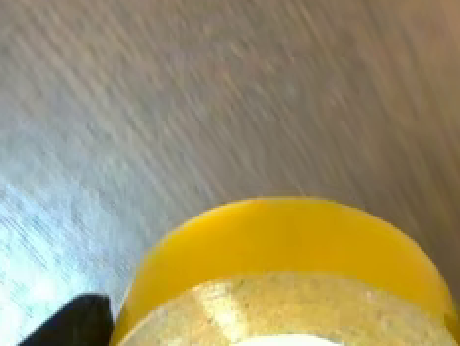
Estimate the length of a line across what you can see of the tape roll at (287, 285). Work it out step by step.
Physical size ≈ 4.2 cm
Edge pixels: (117, 325), (457, 325)
Size in pixels = 457 − 117 = 340 px
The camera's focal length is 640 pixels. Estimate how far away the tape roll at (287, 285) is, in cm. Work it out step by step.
Distance = focal length × physical size ÷ size in pixels = 640 × 4.2 ÷ 340 = 7.9 cm
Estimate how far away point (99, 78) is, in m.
0.156
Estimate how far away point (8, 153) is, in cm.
15.8
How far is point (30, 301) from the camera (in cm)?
17.6
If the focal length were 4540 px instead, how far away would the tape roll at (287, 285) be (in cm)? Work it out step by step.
Distance = focal length × physical size ÷ size in pixels = 4540 × 4.2 ÷ 340 = 56.1 cm
